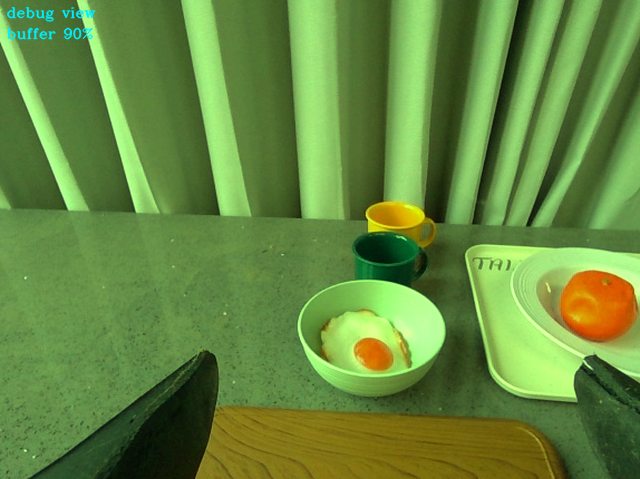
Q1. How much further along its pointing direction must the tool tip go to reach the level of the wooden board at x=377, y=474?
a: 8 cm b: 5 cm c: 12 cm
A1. c: 12 cm

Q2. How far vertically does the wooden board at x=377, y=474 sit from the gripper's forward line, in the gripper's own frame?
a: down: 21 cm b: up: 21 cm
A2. a: down: 21 cm

